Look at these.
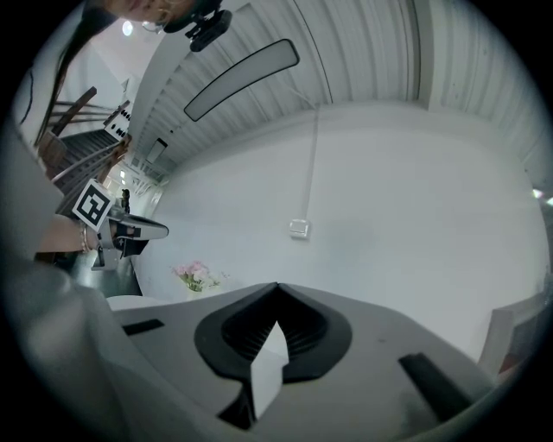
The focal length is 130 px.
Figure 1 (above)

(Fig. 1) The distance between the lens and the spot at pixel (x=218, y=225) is 90.2 centimeters.
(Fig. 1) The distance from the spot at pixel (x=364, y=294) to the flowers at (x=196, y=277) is 66.0 centimeters.
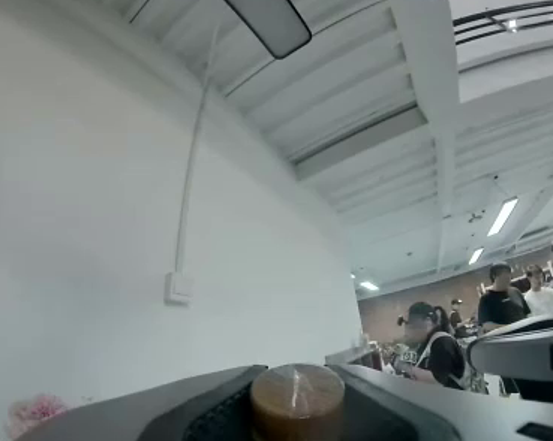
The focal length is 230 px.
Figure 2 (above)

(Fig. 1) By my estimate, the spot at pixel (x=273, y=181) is 84.3 centimeters from the camera.
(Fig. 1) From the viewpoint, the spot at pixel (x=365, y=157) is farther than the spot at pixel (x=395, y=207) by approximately 15.2 centimeters.
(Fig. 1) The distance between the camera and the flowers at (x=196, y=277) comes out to 44.7 centimeters.
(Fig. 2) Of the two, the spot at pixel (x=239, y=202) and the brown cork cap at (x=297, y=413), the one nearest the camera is the brown cork cap at (x=297, y=413).
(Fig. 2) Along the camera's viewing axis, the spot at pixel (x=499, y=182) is 229.5 centimeters out.
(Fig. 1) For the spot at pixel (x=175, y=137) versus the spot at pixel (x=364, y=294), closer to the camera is the spot at pixel (x=364, y=294).
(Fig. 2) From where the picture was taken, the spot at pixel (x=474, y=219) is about 259.6 centimeters away.
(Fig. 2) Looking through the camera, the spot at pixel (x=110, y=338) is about 45.7 centimeters away.
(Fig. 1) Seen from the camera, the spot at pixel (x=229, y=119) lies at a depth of 140.1 centimeters.
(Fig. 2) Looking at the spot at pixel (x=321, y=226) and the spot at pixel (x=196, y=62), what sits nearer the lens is the spot at pixel (x=196, y=62).
